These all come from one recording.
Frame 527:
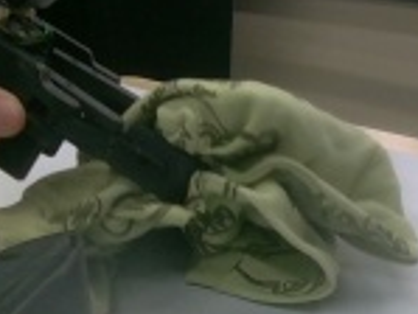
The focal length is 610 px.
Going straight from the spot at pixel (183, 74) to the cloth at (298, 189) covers one hundred twenty-eight centimetres.
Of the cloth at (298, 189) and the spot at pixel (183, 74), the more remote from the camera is the spot at pixel (183, 74).
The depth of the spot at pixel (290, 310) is twenty-nine centimetres.
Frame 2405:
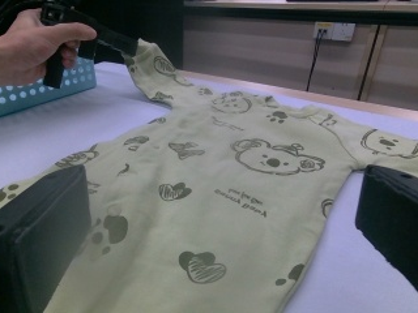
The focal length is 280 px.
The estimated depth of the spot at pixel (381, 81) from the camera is one hundred thirty-three centimetres.
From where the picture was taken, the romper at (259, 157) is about thirty centimetres away.
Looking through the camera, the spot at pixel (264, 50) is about one hundred fifty-two centimetres away.
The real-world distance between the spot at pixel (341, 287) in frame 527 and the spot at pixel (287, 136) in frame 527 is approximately eight centimetres.
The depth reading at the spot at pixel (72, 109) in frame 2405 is forty-three centimetres.
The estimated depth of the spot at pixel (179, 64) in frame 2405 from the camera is one hundred forty-five centimetres.
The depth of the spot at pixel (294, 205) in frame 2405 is twenty-three centimetres.
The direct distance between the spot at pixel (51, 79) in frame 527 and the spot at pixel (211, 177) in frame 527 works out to eight centimetres.
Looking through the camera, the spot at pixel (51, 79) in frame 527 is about twenty-eight centimetres away.
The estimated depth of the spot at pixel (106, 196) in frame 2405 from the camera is twenty-two centimetres.
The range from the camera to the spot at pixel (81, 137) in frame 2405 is thirty-five centimetres.
